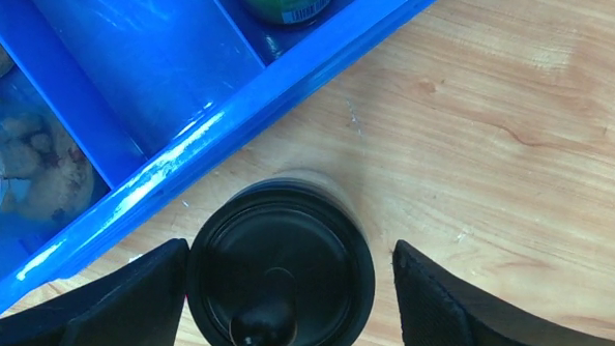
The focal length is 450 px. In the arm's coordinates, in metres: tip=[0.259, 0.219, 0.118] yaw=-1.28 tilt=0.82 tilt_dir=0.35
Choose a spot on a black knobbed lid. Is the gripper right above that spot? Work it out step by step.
Black knobbed lid: at (282, 277)
Going straight down, the gripper lands at: (286, 250)
Gap right in the image ≈ 0.001 m
Gap up in the image ≈ -0.003 m
Image right, in the arm's axes = (cos(yaw), sin(yaw)) = (cos(-1.28), sin(-1.28)) = (0.287, -0.958)
Image up, in the arm's axes = (-sin(yaw), cos(yaw)) = (0.958, 0.287)
Move = gap right × image right + gap up × image up = 0.001 × (0.287, -0.958) + (-0.003) × (0.958, 0.287) = (-0.003, -0.002) m
New position = tip + move = (0.259, 0.219) + (-0.003, -0.002) = (0.256, 0.217) m
Length of the move = √((-0.003)² + (-0.002)²) = 0.004 m
Lined up (within 0.02 m)? 0.004 < 0.02, so yes
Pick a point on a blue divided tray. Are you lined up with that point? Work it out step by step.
Blue divided tray: at (164, 76)
Going straight down, the gripper lands at: (286, 250)
Gap right in the image ≈ -0.078 m
Gap up in the image ≈ 0.079 m
Image right, in the arm's axes = (cos(yaw), sin(yaw)) = (cos(-1.28), sin(-1.28)) = (0.287, -0.958)
Image up, in the arm's axes = (-sin(yaw), cos(yaw)) = (0.958, 0.287)
Move = gap right × image right + gap up × image up = -0.078 × (0.287, -0.958) + 0.079 × (0.958, 0.287) = (0.053, 0.097) m
New position = tip + move = (0.259, 0.219) + (0.053, 0.097) = (0.312, 0.316) m
Length of the move = √(0.053² + 0.097²) = 0.111 m
Lined up (within 0.02 m)? 0.111 ≥ 0.02, so no
